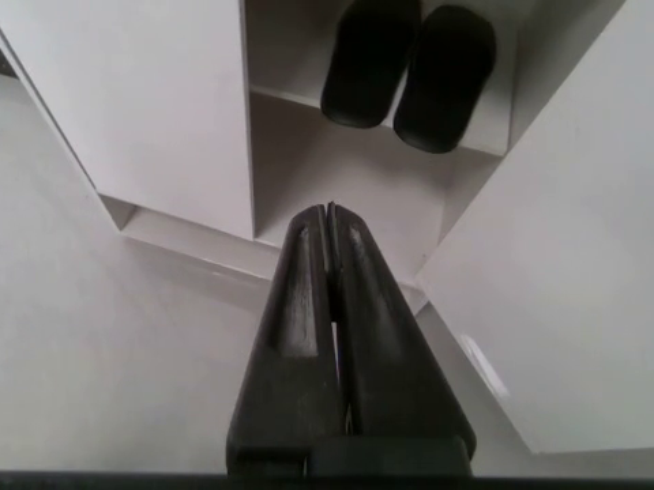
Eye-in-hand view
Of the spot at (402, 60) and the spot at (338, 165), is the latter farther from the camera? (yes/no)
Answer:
Yes.
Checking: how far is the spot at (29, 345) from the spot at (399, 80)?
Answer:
72.9 cm.
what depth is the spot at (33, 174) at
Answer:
90.8 cm.
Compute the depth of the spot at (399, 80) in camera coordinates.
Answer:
56.7 cm.
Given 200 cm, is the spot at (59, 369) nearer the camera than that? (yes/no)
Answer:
Yes.
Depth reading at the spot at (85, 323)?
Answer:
75.8 cm.
